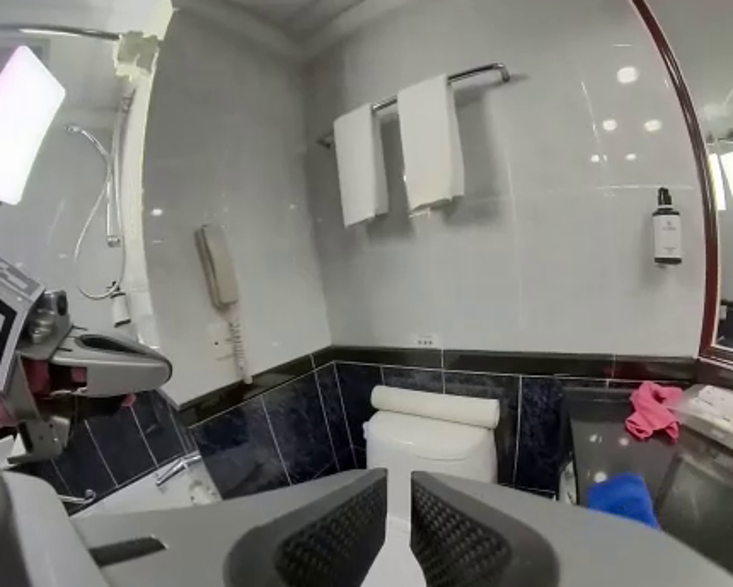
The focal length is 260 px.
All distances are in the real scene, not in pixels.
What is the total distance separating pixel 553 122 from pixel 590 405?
68.7cm

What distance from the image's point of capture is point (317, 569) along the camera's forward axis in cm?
5.4

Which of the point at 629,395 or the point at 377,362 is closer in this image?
the point at 629,395

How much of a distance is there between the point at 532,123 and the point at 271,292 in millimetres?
870

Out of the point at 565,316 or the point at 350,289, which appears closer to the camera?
the point at 565,316

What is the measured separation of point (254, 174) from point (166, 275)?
417mm

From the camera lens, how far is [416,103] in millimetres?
612

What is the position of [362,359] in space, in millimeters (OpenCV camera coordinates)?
(-18, 237, 915)

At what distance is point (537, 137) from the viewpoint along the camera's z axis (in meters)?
0.52

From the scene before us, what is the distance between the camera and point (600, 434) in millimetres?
317

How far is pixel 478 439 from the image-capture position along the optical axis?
0.57 metres

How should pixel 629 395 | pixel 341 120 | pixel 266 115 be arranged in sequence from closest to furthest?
pixel 629 395, pixel 341 120, pixel 266 115

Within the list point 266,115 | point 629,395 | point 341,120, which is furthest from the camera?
point 266,115

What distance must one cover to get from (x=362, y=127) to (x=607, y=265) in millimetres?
743

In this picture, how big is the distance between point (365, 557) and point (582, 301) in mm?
669

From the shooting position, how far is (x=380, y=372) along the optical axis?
2.853 ft

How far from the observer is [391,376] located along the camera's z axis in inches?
33.29

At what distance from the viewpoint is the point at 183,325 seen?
0.59 meters

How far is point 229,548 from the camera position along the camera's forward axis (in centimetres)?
4.1

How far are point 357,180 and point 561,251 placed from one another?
57.3 centimetres

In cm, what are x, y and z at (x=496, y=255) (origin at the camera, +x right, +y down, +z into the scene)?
(32.8, -10.7, 60.8)

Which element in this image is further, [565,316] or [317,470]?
[317,470]

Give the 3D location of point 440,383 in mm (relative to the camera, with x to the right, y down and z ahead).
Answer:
(227, 274, 735)
